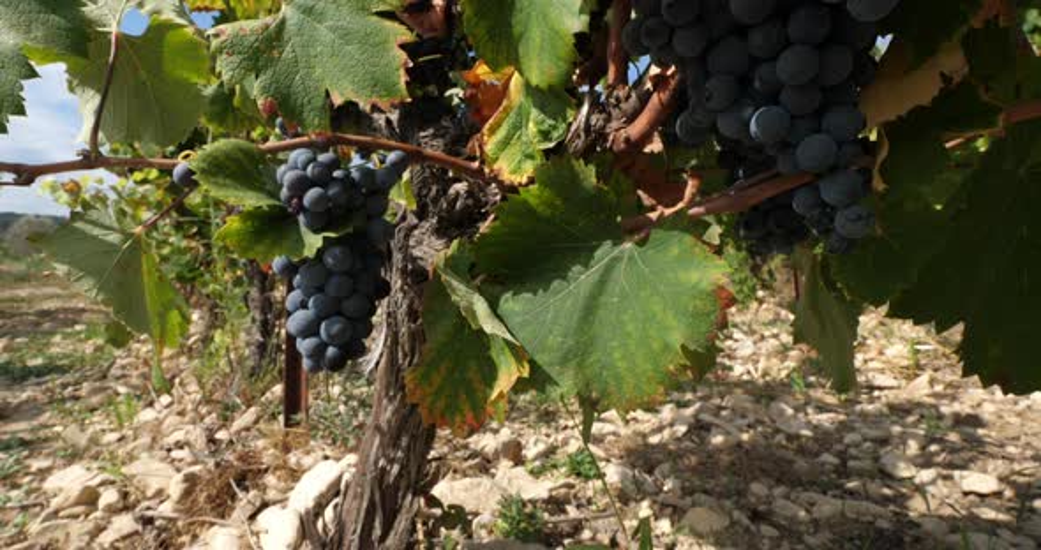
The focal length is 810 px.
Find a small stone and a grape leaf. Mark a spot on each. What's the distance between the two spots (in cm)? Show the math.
Small stone: at (470, 494), depth ≈ 96.2 cm
Grape leaf: at (597, 288), depth ≈ 45.5 cm
Offset across the image ≈ 27.4 cm
Depth offset = 96.2 − 45.5 = 50.7 cm
Total distance = √(offset across the image² + depth offset²) = √(27.4² + 50.7²) = 57.6 cm
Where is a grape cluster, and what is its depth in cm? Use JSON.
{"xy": [341, 260], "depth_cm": 52.5}
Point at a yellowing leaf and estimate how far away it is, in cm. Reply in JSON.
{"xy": [463, 351], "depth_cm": 52.0}
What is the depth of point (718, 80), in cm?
39.0
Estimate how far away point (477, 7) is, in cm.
42.8
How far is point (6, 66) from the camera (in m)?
0.42
